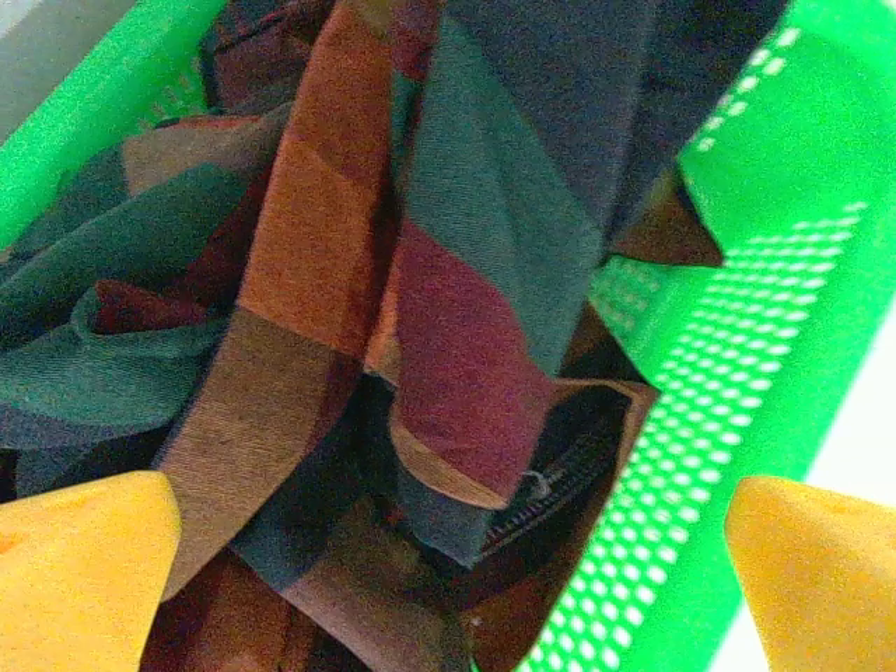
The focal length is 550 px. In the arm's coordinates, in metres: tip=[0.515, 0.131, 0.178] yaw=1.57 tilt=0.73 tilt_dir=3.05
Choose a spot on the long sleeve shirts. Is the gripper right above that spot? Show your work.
Long sleeve shirts: pixel (420, 280)
Where the gripper would land: (444, 495)
Gap right in the picture ~ -0.006 m
Gap up in the picture ~ 0.043 m
Picture right, in the arm's axes = (cos(yaw), sin(yaw)) = (cos(1.57), sin(1.57)) = (0.001, 1.000)
Picture up, in the arm's axes = (-sin(yaw), cos(yaw)) = (-1.000, 0.001)
Move = gap right * picture right + gap up * picture up = -0.006 * (0.001, 1.000) + 0.043 * (-1.000, 0.001) = (-0.043, -0.006) m
Goal = tip + move = (0.515, 0.131) + (-0.043, -0.006) = (0.472, 0.125) m
Length of the move = sqrt((-0.043)**2 + (-0.006)**2) = 0.043 m
Lined up (within 0.02 m)? 0.043 >= 0.02, so no
